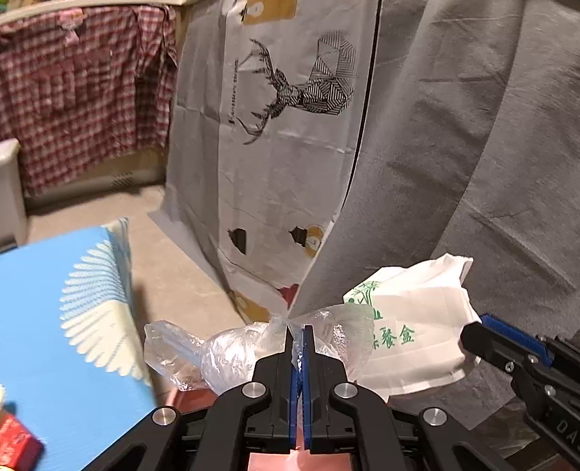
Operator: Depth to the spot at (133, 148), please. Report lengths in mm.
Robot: Roughly 954mm.
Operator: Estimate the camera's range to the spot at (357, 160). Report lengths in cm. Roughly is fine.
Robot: 36cm.
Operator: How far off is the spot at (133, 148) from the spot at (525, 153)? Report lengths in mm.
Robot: Looks like 1147mm.
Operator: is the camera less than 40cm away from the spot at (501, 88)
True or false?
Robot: True
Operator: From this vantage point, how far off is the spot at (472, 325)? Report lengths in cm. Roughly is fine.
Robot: Its depth is about 13cm.
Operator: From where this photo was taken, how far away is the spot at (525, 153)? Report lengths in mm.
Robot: Roughly 195mm from the viewpoint.
